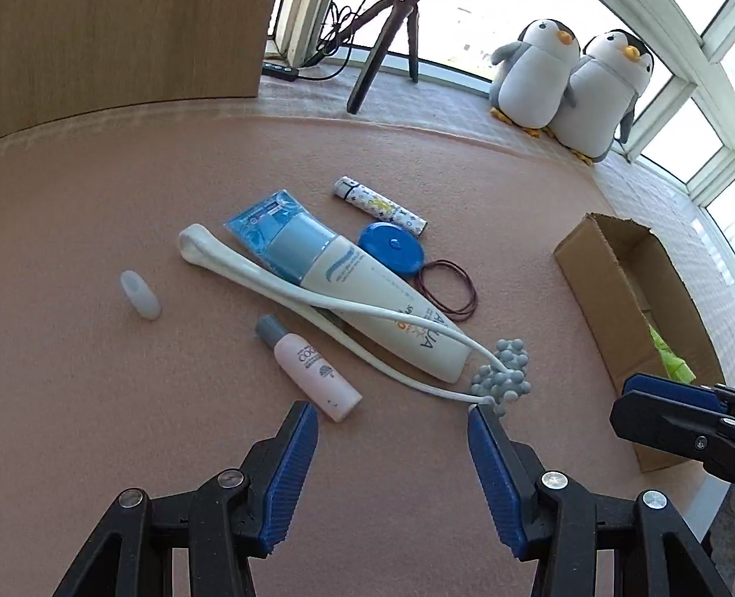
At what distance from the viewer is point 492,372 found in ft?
0.670

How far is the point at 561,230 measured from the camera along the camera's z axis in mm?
376

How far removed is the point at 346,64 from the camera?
457 millimetres

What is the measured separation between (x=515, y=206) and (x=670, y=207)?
31.37 inches

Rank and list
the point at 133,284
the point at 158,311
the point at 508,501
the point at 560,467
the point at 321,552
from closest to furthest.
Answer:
the point at 508,501 < the point at 321,552 < the point at 133,284 < the point at 158,311 < the point at 560,467

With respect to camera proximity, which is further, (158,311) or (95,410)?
(158,311)

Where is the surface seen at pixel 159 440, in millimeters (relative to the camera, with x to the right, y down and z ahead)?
(-113, 73, 157)

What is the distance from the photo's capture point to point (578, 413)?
24.2 centimetres

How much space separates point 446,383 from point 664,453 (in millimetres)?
219

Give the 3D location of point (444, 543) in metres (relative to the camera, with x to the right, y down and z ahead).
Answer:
(0.042, 0.140, 0.166)

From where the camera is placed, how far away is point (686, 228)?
0.694 m

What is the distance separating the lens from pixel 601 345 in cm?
28.4

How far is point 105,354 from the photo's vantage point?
169 mm

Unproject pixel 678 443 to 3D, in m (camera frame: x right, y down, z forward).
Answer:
(0.107, 0.049, 0.081)

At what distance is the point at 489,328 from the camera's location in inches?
10.26

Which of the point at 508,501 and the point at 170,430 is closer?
the point at 508,501

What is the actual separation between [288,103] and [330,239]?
246mm

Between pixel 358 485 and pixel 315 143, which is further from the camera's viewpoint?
pixel 315 143

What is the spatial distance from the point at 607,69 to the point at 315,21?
0.500m

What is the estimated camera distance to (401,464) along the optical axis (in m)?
0.188

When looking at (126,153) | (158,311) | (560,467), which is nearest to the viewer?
(158,311)

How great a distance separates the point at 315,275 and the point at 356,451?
10.2 cm

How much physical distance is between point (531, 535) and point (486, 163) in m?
0.423
